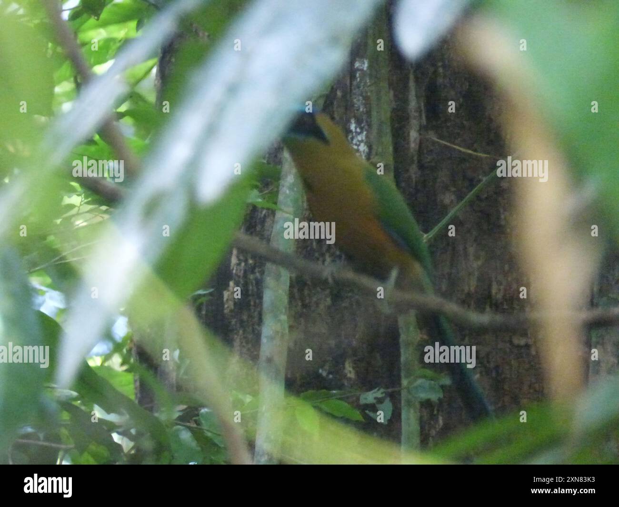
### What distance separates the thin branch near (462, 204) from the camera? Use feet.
about 4.2 feet

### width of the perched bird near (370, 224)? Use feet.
about 0.3 feet

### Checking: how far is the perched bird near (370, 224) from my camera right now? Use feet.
about 4.0 feet

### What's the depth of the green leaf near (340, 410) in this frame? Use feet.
about 3.7 feet

